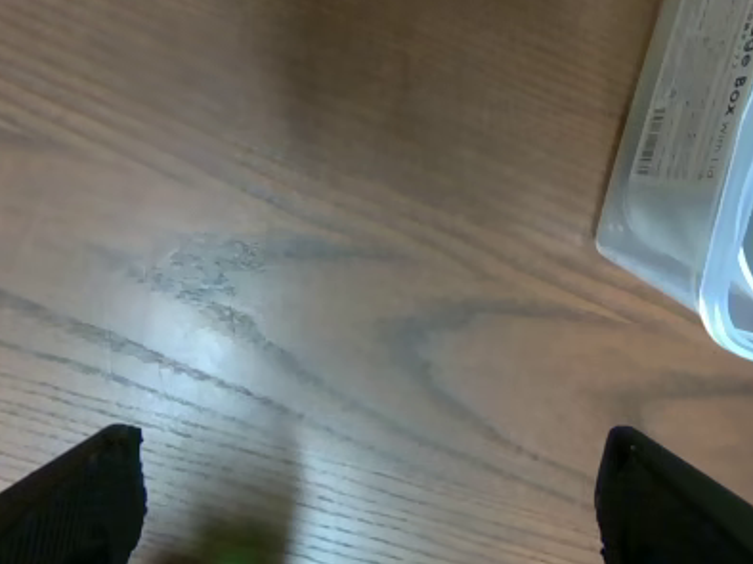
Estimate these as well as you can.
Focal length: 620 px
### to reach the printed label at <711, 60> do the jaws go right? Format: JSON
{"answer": true}

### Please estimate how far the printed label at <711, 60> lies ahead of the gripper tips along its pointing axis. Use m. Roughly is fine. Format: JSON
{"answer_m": 0.13}

